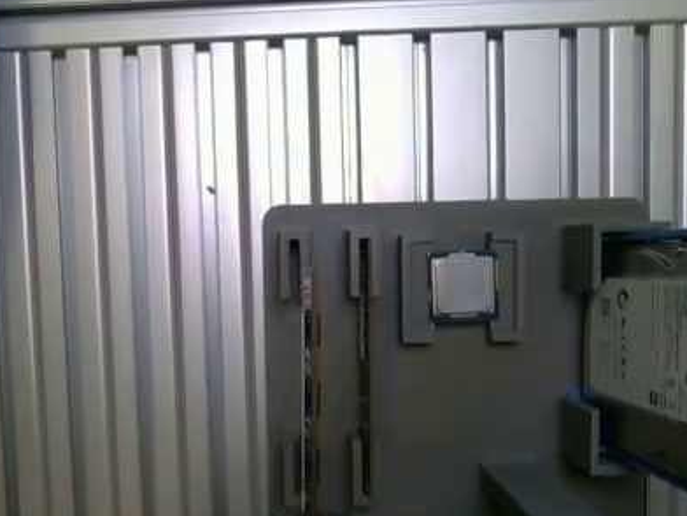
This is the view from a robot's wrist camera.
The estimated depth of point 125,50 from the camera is 37.8 cm.
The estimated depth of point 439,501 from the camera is 38.1 cm.
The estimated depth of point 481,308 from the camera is 37.4 cm.
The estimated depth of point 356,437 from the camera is 37.2 cm.
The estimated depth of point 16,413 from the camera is 36.5 cm.
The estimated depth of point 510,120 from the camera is 39.3 cm.
